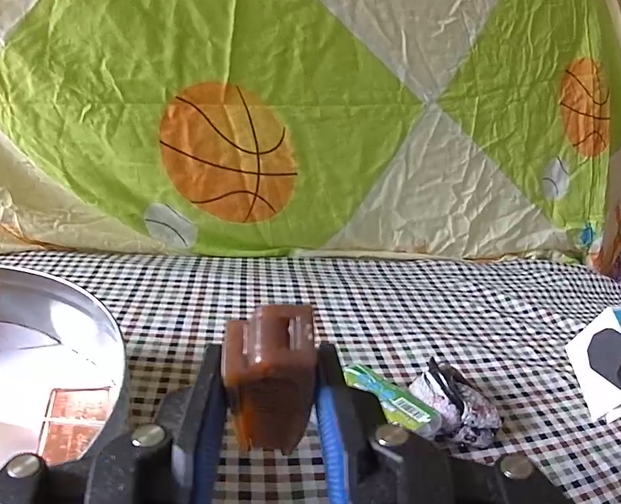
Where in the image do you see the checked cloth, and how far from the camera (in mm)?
(418, 304), 431 mm

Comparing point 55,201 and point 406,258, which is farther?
point 406,258

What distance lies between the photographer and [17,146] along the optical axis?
1.252 ft

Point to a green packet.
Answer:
(391,393)

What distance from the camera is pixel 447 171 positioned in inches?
20.19

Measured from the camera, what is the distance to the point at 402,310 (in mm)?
416

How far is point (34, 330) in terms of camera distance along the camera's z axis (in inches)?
10.50

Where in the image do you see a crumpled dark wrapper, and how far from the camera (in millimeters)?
(459, 399), 232 millimeters

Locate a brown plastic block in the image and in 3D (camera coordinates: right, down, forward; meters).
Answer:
(270, 379), at (-0.010, 0.033, 0.103)

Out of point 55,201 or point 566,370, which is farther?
point 55,201

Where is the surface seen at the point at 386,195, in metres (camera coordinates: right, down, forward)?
(0.094, -0.069, 0.506)

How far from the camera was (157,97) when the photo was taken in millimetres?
396

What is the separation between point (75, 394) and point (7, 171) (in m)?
0.344

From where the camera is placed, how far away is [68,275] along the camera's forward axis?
402 mm

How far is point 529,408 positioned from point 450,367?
3.24 inches

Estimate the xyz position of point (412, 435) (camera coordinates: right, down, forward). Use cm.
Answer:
(2.2, 3.8, 7.9)

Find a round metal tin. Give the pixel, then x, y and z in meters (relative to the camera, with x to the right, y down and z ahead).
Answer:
(85, 318), at (-0.147, 0.044, 0.242)

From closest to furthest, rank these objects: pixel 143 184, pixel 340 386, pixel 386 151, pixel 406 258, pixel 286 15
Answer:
pixel 340 386
pixel 286 15
pixel 143 184
pixel 386 151
pixel 406 258

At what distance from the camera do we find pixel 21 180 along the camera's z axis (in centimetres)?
40.1

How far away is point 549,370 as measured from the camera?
0.316 metres

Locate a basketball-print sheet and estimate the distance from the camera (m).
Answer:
(214, 60), 0.398 m

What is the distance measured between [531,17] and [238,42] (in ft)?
1.378

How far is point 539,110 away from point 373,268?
34.2 cm
